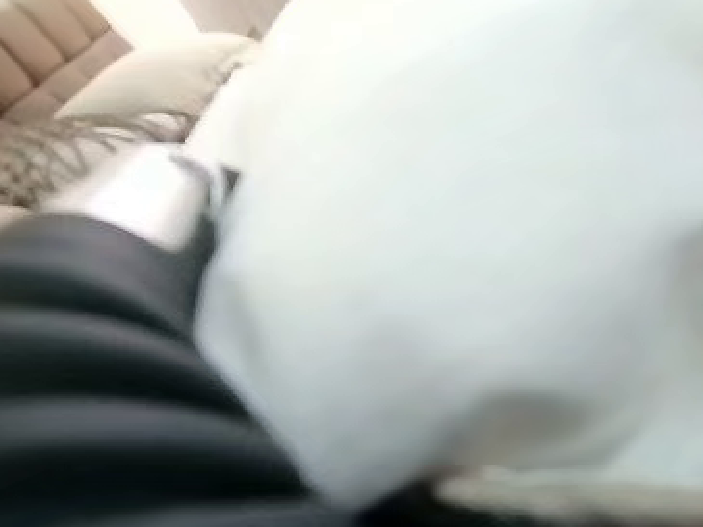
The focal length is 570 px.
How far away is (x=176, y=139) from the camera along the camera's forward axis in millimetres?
1167

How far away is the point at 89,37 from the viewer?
1.733 metres

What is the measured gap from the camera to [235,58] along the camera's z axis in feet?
5.140

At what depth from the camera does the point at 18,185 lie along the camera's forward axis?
3.248ft
